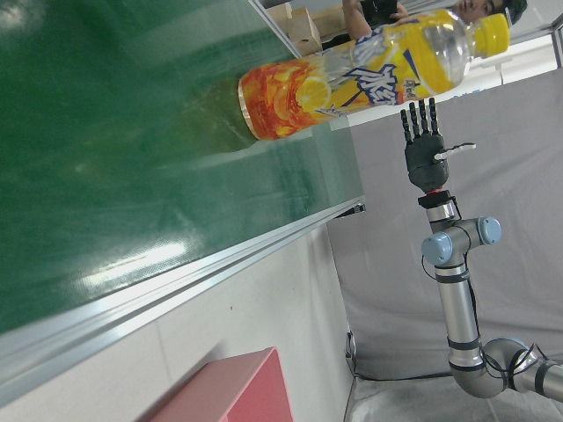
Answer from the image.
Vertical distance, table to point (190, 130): 0.0 cm
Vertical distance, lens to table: 11.4 cm
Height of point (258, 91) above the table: 1.6 cm
